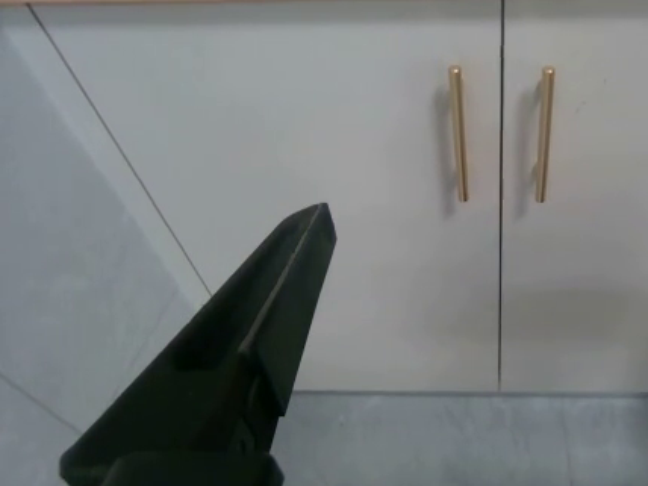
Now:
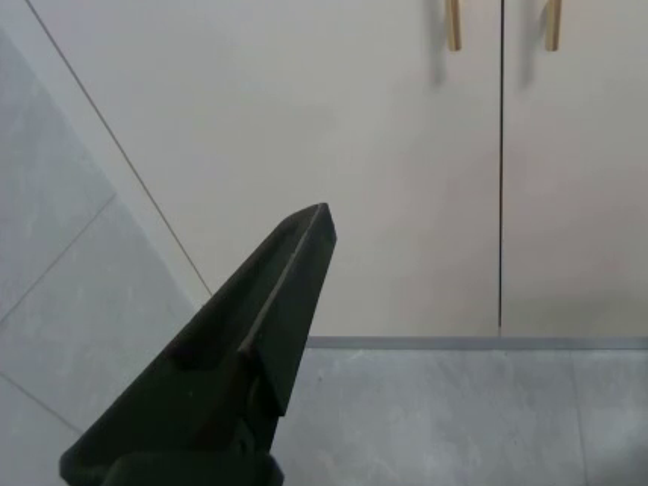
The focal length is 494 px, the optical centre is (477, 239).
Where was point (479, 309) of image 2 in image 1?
[481, 371]
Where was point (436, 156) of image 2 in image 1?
[447, 263]
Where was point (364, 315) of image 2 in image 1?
[381, 375]
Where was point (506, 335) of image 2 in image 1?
[505, 389]
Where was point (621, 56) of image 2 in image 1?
[597, 198]
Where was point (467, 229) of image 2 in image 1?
[471, 313]
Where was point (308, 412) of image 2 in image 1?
[331, 454]
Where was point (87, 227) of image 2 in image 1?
[157, 319]
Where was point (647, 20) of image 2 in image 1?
[617, 175]
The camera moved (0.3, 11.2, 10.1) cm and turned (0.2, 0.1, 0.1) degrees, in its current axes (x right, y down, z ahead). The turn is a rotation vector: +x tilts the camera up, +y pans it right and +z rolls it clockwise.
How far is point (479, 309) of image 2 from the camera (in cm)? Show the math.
Same point in image 1: (481, 371)
Lens distortion: small
With the camera's turn undone = (481, 371) rotated by (-0.2, -0.1, -0.1) degrees = (480, 373)
Shift in y = 373 - 309 = 64 px
Pixels from centre = 373 - 239 = 134 px
Depth = (focal length * move down - pixels from centre * move ahead) / shift = (494 * 11.2 - 134 * 10.1) / 64 = (5532.8 - 1353.4) / 64 = 4179.4 / 64 = 65.3 cm
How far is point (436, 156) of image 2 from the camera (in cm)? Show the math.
Same point in image 1: (447, 263)
Lens distortion: small
With the camera's turn undone = (447, 263) rotated by (-0.2, -0.1, -0.1) degrees = (446, 265)
Shift in y = 265 - 156 = 109 px
Pixels from centre = 265 - 239 = 26 px
Depth = (focal length * move down - pixels from centre * move ahead) / shift = (494 * 11.2 - 26 * 10.1) / 109 = (5532.8 - 262.6) / 109 = 5270.2 / 109 = 48.4 cm
